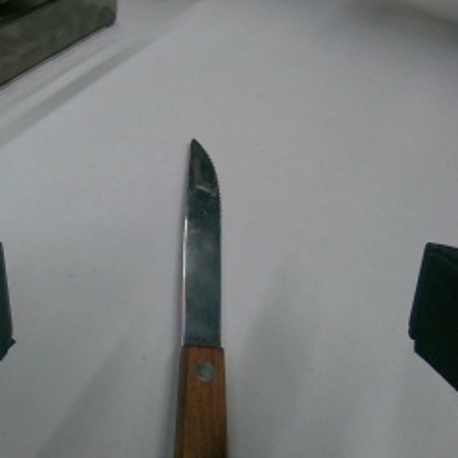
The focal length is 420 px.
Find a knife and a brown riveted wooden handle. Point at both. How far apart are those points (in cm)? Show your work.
Knife: pixel (207, 371), depth ≈ 12.2 cm
Brown riveted wooden handle: pixel (201, 395), depth ≈ 11.7 cm
Difference in the image plane ≈ 0.5 cm
Depth difference = 12.2 - 11.7 = 0.5 cm
Straight-line distance = √(difference in the image plane² + depth difference²) = √(0.5² + 0.5²) = 0.7 cm
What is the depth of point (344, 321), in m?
0.152
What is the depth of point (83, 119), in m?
0.205
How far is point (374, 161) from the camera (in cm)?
21.6
